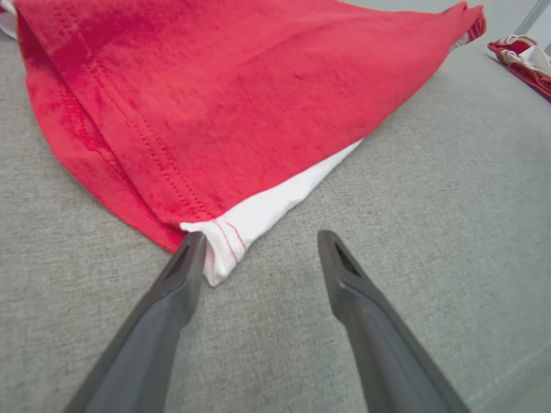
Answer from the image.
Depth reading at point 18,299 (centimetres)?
About 8.3 centimetres.
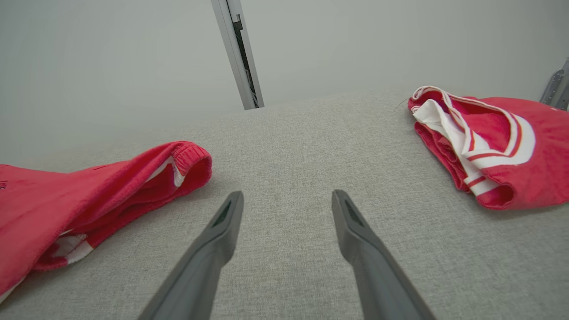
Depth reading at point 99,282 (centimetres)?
About 16.4 centimetres.
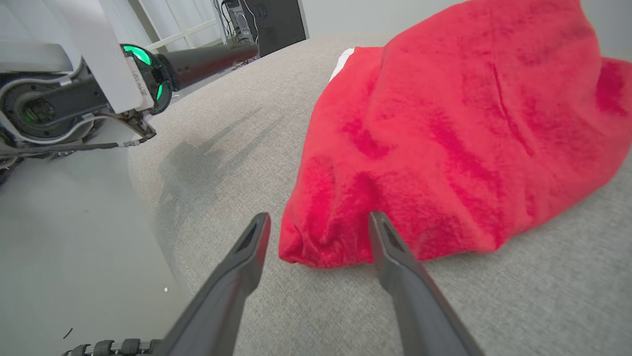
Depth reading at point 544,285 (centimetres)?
About 9.7 centimetres.
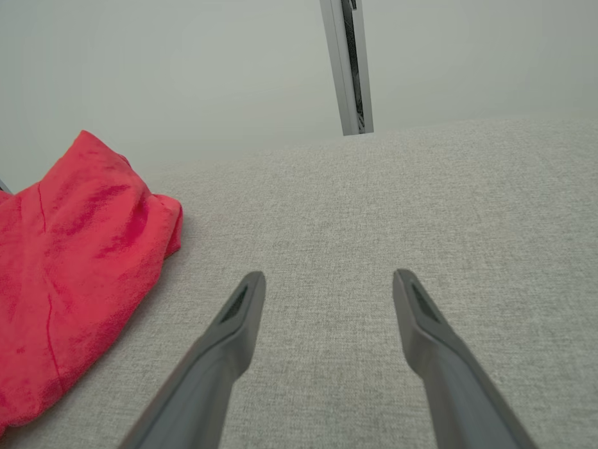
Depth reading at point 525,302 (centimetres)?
About 14.4 centimetres.
